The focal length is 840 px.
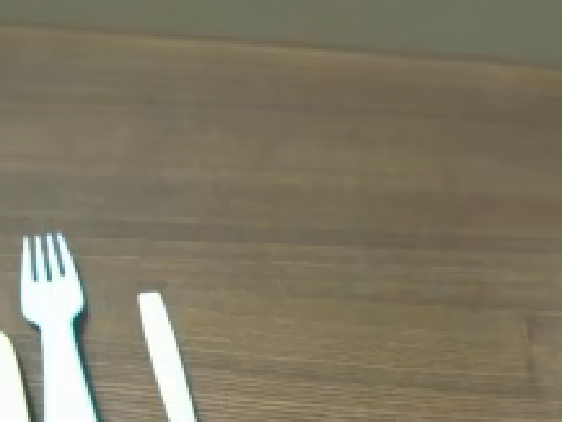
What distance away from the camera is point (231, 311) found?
0.37 meters

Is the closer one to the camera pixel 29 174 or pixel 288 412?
pixel 288 412

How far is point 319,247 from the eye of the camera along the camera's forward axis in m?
0.41

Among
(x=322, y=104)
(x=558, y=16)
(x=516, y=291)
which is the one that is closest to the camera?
(x=516, y=291)

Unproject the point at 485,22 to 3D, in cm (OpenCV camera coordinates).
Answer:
(14.8, -13.7, 59.3)

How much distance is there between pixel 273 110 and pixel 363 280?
0.569 feet

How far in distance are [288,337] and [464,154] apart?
0.19 metres

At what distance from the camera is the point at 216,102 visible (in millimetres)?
539

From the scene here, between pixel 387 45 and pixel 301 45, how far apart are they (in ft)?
0.21

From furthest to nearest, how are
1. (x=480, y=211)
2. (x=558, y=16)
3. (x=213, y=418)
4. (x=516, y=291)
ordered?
(x=558, y=16) > (x=480, y=211) > (x=516, y=291) > (x=213, y=418)

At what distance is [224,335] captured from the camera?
1.184ft

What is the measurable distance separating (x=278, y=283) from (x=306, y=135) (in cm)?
14.0

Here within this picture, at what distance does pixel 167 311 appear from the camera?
1.220 ft

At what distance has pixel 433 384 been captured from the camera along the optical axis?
0.34m

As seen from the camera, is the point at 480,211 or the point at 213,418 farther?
the point at 480,211

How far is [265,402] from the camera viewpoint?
33.0 cm

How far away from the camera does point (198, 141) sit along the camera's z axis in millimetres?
496

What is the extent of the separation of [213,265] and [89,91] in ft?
0.65

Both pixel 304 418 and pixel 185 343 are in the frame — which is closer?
pixel 304 418

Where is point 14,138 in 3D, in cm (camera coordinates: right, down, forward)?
(-15.3, -4.2, 49.0)

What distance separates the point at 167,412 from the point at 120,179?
0.552ft

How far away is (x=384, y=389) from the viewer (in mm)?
339

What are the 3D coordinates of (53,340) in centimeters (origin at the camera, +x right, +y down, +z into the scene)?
(-9.2, 5.2, 34.8)
